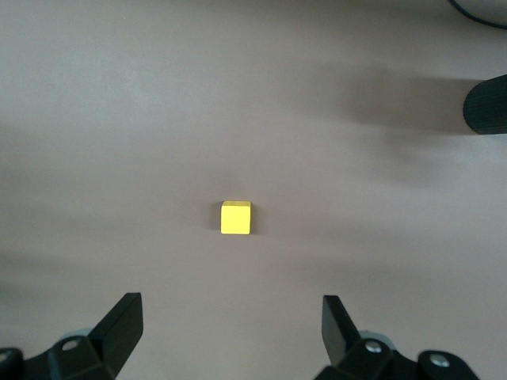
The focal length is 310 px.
For alignment with the block, would you move the gripper left or right?
Answer:
Left.
